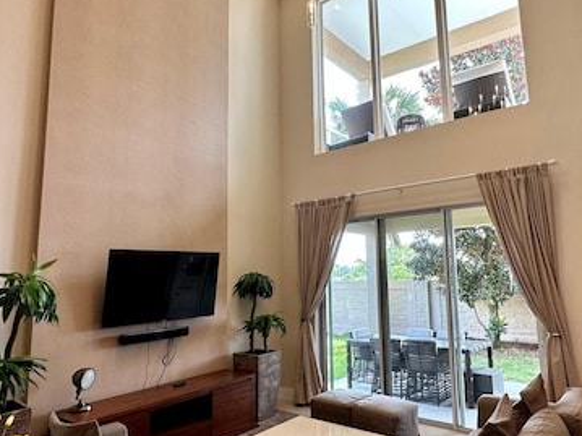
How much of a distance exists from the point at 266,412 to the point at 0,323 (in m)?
2.85

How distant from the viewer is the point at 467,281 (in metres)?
4.60

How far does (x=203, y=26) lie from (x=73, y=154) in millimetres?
2484

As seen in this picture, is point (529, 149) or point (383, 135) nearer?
point (529, 149)

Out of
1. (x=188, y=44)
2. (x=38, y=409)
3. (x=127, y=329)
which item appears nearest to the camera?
(x=38, y=409)

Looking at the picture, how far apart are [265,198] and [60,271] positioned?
9.44 feet

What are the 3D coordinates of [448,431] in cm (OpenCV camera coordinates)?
(168, 227, 446)

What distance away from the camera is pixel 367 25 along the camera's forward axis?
19.9 ft

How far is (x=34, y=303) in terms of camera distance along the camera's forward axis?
3442 mm

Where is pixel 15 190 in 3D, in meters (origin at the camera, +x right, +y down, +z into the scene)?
(-2.39, -0.24, 4.00)

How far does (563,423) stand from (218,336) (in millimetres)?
3904

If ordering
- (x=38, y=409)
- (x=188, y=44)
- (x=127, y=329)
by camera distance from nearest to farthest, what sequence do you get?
1. (x=38, y=409)
2. (x=127, y=329)
3. (x=188, y=44)

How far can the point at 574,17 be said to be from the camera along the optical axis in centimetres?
411

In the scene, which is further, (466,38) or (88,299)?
(466,38)

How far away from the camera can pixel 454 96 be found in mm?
5003

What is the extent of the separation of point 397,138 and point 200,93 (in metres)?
2.52

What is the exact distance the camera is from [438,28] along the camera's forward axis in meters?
5.24

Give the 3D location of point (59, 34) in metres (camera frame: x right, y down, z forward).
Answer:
(-2.19, -1.75, 4.34)

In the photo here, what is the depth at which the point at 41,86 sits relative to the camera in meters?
4.26

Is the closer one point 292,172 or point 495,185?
point 495,185

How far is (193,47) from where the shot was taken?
218 inches

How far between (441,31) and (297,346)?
445 cm

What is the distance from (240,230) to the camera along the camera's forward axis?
19.3 ft
